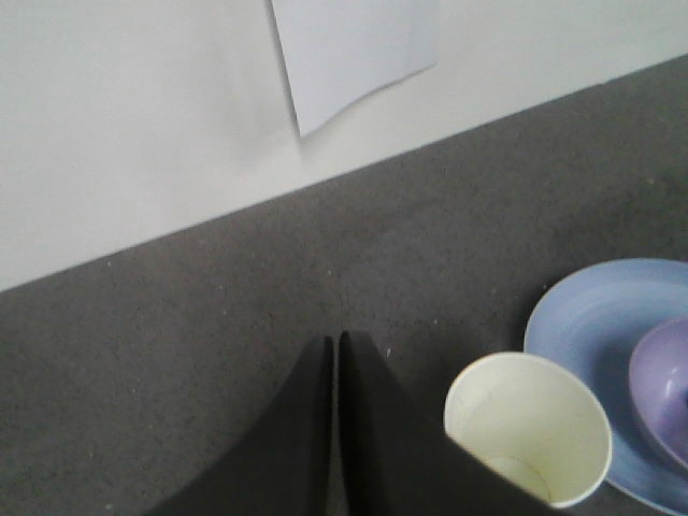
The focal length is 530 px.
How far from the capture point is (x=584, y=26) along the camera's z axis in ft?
2.12

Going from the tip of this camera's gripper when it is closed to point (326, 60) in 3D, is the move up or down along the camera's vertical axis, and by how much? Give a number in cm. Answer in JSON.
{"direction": "up", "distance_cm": 19.9}

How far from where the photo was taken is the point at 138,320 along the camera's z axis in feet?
1.83

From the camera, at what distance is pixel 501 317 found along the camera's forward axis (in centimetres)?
48.7

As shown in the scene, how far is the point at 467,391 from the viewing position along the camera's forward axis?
0.33 m

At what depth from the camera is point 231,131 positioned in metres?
0.58

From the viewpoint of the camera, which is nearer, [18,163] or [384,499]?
[384,499]

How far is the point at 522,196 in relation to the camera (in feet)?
1.93

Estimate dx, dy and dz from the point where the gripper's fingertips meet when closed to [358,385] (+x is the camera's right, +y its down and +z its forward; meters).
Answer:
(0.003, -0.004, -0.028)

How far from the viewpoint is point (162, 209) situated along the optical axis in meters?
0.62

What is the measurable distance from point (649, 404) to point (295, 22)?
1.390ft

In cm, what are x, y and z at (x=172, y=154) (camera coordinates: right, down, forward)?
(-17.9, -8.7, 57.7)

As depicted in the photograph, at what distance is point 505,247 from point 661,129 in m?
0.26

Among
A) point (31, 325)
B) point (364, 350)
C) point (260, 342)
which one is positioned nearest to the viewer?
point (364, 350)

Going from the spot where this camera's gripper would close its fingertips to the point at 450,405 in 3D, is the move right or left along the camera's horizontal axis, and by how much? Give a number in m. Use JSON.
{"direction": "right", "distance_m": 0.066}

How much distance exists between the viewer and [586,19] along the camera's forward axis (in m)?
0.64

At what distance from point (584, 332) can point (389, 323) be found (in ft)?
0.55

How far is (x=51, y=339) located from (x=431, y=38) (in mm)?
519

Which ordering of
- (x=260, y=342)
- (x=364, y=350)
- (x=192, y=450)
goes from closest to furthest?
(x=364, y=350), (x=192, y=450), (x=260, y=342)

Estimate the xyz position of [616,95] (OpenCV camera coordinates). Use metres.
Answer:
(0.355, -0.179, 0.689)

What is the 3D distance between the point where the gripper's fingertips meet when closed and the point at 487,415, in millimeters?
274

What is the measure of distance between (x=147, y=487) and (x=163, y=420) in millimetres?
56

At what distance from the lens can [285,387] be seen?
92 mm

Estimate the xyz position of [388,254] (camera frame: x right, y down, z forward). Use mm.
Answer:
(54, 21, 564)

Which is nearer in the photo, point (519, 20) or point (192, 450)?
point (192, 450)

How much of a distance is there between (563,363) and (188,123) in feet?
1.39

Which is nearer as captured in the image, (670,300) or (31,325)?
(670,300)
